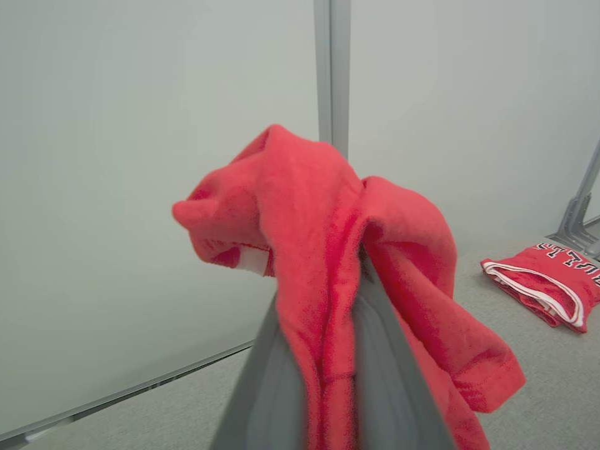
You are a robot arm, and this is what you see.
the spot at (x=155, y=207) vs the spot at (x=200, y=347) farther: the spot at (x=200, y=347)
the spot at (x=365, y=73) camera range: 59 cm
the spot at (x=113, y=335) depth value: 67 cm
